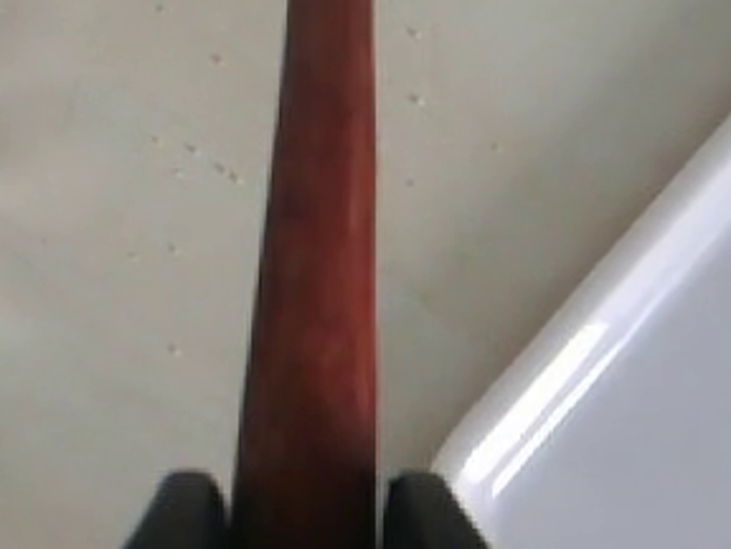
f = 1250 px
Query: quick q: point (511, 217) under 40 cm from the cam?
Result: yes
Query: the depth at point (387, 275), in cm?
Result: about 28.4 cm
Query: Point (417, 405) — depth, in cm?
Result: about 28.1 cm
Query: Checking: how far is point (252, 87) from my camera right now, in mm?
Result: about 286 mm
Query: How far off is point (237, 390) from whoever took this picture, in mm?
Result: about 278 mm
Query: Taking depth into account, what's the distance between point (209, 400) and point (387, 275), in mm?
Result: about 49 mm
